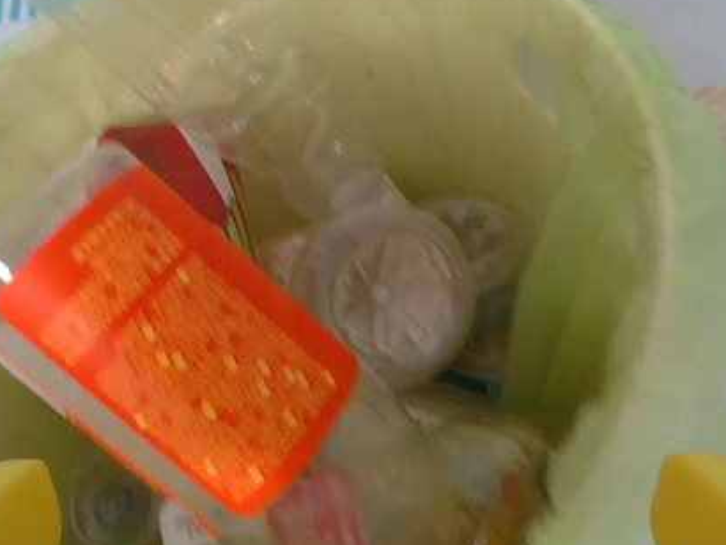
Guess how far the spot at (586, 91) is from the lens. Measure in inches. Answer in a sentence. From the lens, the spot at (586, 91) is about 7.7 in away.
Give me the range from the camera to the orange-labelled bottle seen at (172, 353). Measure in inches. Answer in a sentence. The orange-labelled bottle seen at (172, 353) appears at a camera distance of 6.0 in.
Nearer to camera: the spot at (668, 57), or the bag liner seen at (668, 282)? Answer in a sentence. In the comparison between the spot at (668, 57) and the bag liner seen at (668, 282), the closer to the camera is the bag liner seen at (668, 282).
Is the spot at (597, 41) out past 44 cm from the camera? no
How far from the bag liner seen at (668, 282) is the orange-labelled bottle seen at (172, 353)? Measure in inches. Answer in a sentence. The estimated distance from the bag liner seen at (668, 282) to the orange-labelled bottle seen at (172, 353) is 4.1 in.
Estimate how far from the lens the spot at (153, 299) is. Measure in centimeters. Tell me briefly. The depth of the spot at (153, 299) is 15.2 cm.
